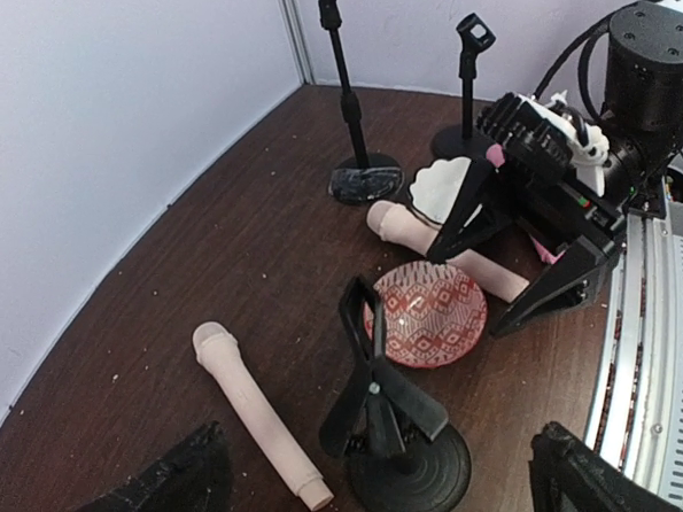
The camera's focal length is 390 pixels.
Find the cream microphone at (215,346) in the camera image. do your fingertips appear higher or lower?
Lower
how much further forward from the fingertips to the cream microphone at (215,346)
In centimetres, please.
23.5 centimeters
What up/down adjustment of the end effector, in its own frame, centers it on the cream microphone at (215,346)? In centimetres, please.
16.3 centimeters down
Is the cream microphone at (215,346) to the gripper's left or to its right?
Left
